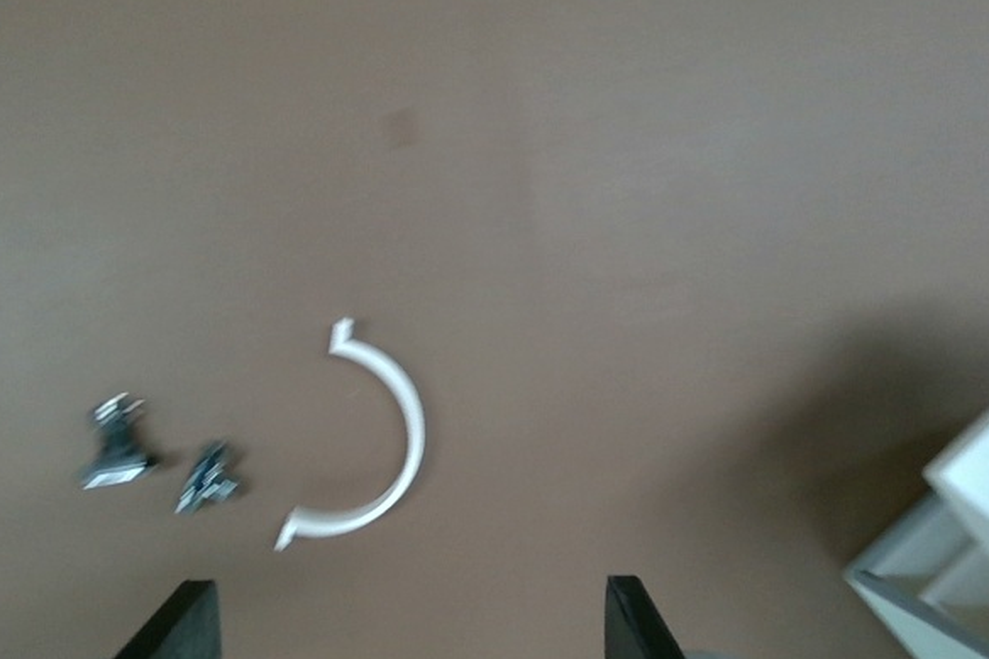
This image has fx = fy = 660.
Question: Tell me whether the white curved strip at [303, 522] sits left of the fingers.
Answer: Yes

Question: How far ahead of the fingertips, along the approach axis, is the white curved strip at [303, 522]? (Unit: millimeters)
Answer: The fingertips would draw even with the white curved strip at [303, 522] after a forward move of 379mm.

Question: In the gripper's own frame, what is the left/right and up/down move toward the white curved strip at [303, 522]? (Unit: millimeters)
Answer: Aligning the claw with the white curved strip at [303, 522] in the gripper's frame takes 120mm to the left and 122mm down.

